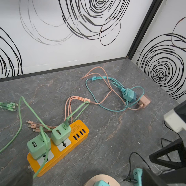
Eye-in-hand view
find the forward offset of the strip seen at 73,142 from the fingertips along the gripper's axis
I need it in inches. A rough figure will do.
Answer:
7 in
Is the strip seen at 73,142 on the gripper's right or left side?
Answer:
left
